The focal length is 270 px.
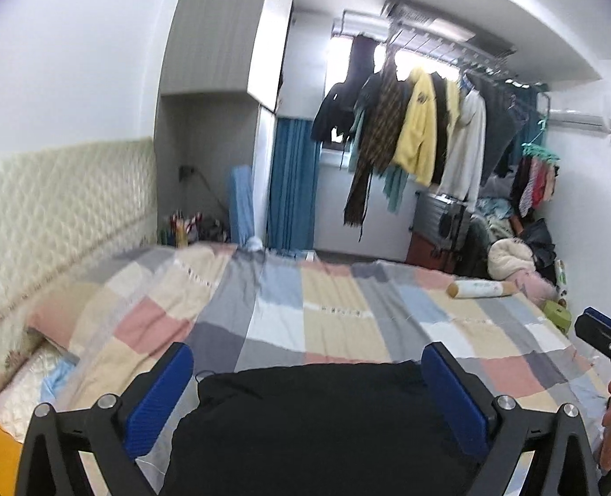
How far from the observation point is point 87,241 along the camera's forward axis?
0.70 metres

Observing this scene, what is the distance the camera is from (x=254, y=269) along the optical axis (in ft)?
3.35

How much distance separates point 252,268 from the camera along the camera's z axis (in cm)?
102.9

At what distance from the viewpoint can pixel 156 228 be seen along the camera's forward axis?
3.907 feet

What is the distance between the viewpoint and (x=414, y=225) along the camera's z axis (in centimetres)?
244.6

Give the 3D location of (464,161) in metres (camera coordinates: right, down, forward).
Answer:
(0.972, -0.546, 1.413)

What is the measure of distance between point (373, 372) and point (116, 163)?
1.07 metres

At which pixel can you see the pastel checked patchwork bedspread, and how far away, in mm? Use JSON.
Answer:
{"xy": [335, 314], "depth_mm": 838}

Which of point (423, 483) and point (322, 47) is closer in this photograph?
point (423, 483)

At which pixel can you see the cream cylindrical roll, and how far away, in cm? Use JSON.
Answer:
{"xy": [481, 289], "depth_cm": 99.2}

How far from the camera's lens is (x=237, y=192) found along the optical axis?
48.33 inches

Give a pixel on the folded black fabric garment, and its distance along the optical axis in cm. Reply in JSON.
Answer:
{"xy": [318, 447], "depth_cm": 28.2}

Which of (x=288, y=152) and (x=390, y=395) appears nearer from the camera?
(x=390, y=395)

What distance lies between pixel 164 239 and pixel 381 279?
3.606ft

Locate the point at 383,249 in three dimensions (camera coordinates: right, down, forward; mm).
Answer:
(767, 12, 2625)

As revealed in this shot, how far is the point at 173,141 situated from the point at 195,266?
0.81 m

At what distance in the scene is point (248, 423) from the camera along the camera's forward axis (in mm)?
313

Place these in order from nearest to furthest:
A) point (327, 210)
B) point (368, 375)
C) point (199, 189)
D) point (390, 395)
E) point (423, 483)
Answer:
point (423, 483), point (390, 395), point (368, 375), point (199, 189), point (327, 210)

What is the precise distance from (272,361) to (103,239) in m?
0.74

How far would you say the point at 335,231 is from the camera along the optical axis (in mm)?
2547
